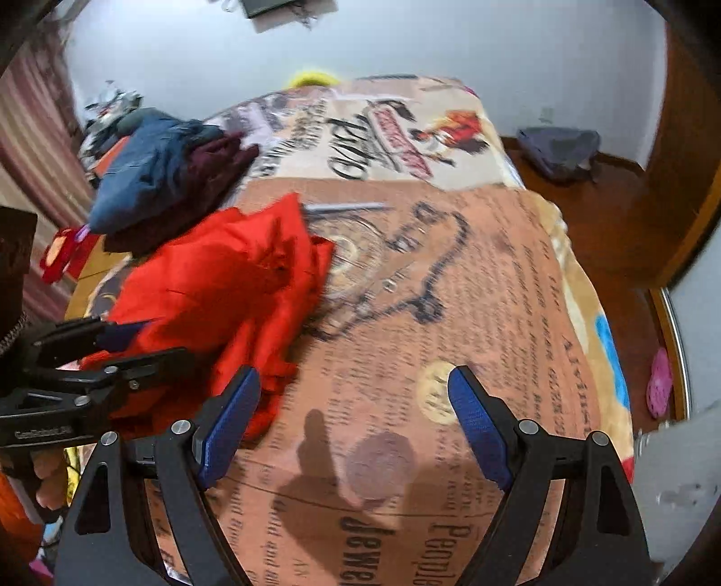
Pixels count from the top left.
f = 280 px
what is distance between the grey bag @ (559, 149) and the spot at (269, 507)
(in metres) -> 1.486
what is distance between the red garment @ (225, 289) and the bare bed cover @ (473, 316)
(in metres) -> 0.167
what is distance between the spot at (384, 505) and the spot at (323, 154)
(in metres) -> 0.468
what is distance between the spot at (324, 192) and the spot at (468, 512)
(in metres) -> 0.388
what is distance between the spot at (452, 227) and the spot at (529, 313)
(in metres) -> 0.126
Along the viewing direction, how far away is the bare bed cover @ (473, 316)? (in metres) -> 0.187
